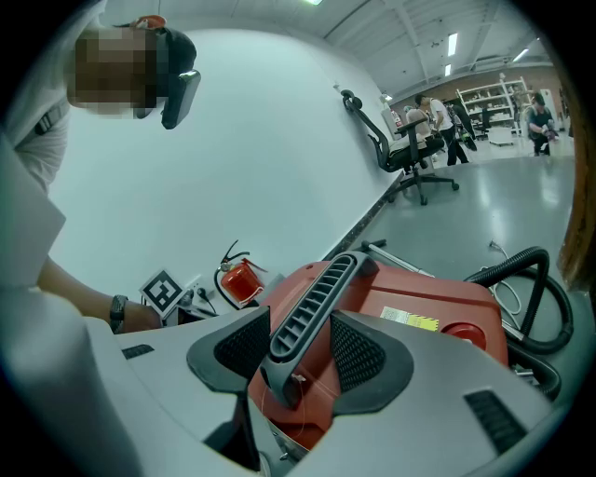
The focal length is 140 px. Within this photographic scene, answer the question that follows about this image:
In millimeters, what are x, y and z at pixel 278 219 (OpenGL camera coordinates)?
(-101, 107, -705)

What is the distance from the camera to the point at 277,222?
0.700 m

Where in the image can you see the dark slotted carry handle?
[317, 293]

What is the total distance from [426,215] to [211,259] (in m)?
1.342

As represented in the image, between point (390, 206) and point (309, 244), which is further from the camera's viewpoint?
point (390, 206)

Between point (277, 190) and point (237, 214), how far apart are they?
0.243m

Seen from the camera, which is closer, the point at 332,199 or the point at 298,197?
the point at 298,197

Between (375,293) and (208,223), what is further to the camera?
(208,223)

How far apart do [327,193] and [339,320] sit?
2.896 ft

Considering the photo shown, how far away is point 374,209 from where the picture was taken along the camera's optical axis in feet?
3.908

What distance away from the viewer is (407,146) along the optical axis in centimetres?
80.6

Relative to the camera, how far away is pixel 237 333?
0.065 metres

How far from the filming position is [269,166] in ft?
2.185

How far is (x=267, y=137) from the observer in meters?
0.651

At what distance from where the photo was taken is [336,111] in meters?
0.949

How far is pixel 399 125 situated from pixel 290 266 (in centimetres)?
173.1

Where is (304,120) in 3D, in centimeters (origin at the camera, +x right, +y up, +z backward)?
(4.1, 80.3, -77.5)

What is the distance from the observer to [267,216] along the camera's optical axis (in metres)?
0.672
